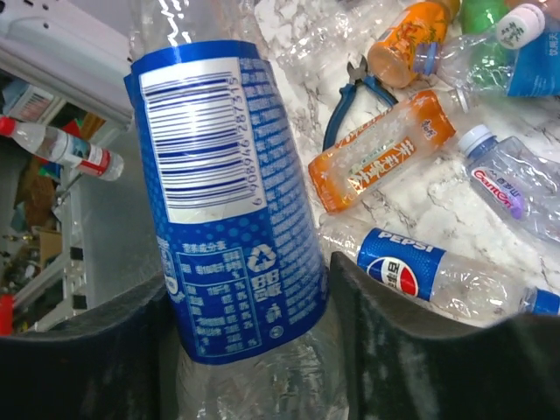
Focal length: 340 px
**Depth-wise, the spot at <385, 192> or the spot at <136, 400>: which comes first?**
The spot at <136, 400>.

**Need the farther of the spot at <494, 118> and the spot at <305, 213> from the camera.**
The spot at <494, 118>.

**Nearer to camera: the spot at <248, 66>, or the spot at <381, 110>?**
The spot at <248, 66>.

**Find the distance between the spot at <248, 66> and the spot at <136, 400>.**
8.6 centimetres.

